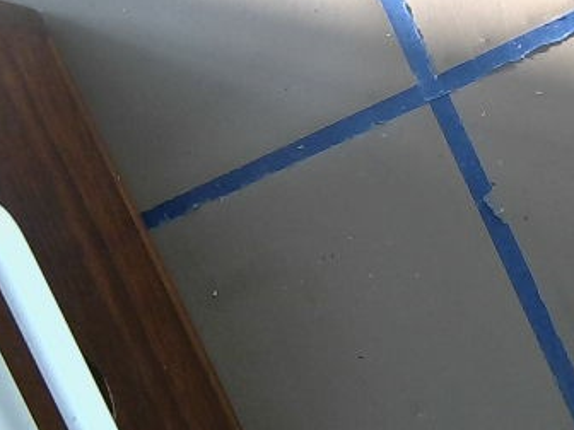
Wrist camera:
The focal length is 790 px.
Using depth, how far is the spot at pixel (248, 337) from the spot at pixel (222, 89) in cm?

about 12.3 cm

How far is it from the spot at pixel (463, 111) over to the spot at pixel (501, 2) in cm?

about 5.1 cm

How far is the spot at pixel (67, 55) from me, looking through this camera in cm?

about 40.0 cm

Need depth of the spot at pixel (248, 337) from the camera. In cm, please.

about 39.8 cm

